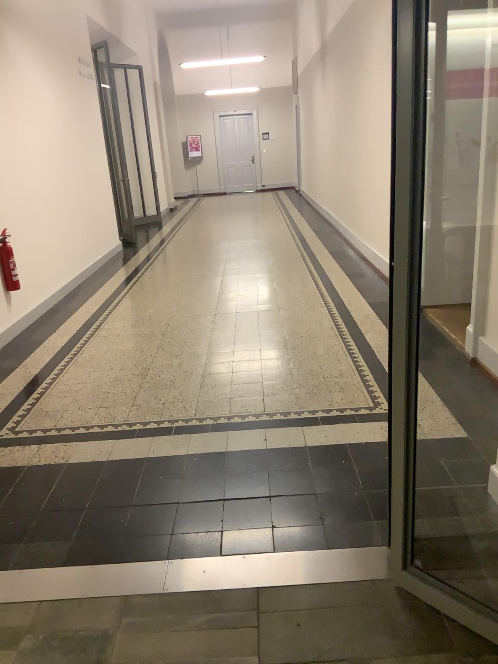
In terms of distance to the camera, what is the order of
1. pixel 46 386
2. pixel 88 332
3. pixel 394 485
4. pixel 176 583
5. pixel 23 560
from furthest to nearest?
pixel 88 332, pixel 46 386, pixel 23 560, pixel 176 583, pixel 394 485

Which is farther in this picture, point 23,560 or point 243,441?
point 243,441

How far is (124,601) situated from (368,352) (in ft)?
7.97

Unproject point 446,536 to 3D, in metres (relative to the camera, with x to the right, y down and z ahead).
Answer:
(0.66, 0.70, 1.82)

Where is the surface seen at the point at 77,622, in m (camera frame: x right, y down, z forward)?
(-0.55, 0.97, 1.79)

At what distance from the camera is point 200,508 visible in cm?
232

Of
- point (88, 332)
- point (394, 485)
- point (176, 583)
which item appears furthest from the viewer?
point (88, 332)

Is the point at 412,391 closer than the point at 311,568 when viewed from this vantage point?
Yes

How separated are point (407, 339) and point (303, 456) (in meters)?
1.27

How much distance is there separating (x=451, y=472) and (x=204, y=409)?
174 cm

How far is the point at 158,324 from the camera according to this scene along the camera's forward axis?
4.77 m

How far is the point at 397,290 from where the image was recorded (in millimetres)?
1521

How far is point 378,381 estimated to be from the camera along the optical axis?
134 inches

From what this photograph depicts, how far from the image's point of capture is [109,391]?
3.51 meters

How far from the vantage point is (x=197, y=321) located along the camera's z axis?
476 centimetres

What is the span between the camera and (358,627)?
1704 millimetres

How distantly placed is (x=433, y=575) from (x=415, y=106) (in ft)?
4.83

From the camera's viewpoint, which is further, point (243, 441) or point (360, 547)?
point (243, 441)

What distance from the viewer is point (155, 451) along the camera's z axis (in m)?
2.80

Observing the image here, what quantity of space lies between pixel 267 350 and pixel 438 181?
199 cm

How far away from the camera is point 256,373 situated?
11.9 feet

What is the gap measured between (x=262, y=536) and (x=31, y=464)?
51.8 inches

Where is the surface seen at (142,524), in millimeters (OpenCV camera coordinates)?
(-427, 808, 2234)
